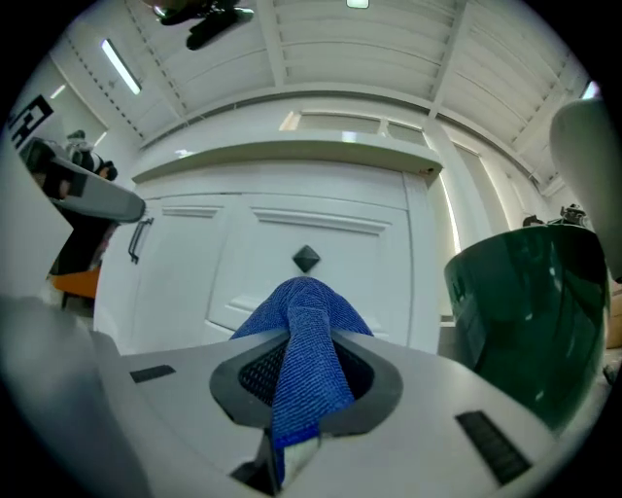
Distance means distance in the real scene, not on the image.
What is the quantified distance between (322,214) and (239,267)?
5.96 inches

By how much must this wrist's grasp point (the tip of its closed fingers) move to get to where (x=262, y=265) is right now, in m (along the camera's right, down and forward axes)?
(-0.063, -0.037, 0.105)

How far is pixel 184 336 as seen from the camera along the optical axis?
0.184 meters

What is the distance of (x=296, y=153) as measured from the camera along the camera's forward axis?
0.844 feet

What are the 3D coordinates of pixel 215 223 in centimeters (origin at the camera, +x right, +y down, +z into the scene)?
(-17.4, -5.7, 24.0)

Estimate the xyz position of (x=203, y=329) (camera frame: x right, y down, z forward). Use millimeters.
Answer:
(-166, 118, 184)

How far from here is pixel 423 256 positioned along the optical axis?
0.620 feet

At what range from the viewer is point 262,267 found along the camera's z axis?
0.690ft

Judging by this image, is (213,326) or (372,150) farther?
(372,150)

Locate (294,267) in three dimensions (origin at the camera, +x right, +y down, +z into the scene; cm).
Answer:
(-2.1, 2.0, 20.7)

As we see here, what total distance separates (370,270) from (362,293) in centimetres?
3.4

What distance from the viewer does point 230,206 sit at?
245mm

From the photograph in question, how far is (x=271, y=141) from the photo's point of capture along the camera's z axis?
23.9cm

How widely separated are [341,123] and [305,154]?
1.246m

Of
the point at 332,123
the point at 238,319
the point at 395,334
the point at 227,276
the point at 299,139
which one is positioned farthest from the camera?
the point at 332,123

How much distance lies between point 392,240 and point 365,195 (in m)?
0.088

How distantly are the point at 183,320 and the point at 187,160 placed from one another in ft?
1.288

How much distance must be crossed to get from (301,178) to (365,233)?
0.153 meters

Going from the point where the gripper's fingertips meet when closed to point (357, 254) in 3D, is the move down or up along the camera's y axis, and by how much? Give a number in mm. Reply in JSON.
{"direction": "up", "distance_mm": 52}

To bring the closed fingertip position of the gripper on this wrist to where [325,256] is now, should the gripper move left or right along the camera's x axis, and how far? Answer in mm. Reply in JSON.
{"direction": "right", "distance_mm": 29}

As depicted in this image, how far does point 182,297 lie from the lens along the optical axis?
20.5 cm

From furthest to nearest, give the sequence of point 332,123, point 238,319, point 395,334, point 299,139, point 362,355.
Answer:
point 332,123 → point 299,139 → point 238,319 → point 395,334 → point 362,355

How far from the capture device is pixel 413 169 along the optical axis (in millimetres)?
229

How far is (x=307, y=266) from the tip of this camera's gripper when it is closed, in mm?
90

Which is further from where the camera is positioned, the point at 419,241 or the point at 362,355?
the point at 419,241

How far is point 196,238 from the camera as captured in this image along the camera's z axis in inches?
9.31

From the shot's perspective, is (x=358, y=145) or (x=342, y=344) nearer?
(x=342, y=344)
